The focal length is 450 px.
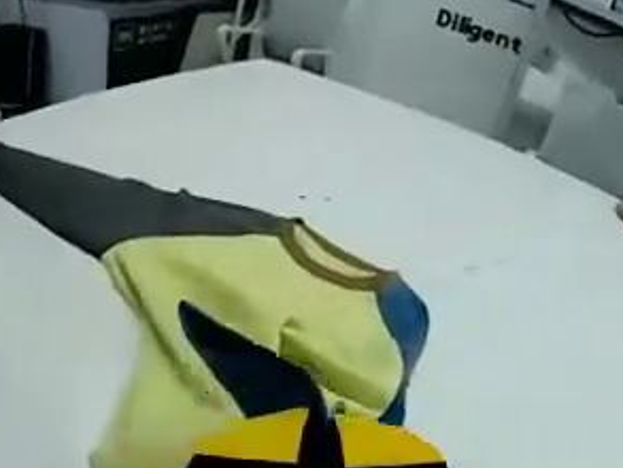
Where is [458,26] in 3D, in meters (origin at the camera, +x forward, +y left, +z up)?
(2.306, -0.856, 1.188)

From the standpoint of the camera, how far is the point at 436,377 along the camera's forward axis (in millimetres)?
363

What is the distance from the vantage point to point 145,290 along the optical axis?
0.349m

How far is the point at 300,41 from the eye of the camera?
2.292m

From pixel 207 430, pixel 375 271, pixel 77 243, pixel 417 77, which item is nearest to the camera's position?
pixel 207 430

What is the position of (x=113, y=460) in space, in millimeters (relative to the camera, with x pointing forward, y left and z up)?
(216, 112, -131)

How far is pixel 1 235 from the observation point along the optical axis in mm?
383

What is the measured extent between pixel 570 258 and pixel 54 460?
0.666 m

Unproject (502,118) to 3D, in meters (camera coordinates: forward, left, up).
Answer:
(1.869, -0.873, 0.518)

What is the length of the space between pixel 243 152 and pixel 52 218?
304 millimetres

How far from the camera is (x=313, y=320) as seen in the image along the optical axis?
0.367 metres

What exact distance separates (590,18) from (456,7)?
31.24 inches

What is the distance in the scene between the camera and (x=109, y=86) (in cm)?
206.6

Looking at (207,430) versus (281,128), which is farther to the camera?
(281,128)

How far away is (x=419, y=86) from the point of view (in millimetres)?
2558

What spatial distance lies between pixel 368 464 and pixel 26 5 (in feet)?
9.369

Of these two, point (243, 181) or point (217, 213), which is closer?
point (217, 213)

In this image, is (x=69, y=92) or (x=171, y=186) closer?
(x=171, y=186)

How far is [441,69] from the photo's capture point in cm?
246.1

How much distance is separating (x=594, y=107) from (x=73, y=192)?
1.832 m

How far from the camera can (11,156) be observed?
500 mm

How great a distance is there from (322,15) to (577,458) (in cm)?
231.9

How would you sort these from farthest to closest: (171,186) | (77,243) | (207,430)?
(171,186) > (77,243) > (207,430)
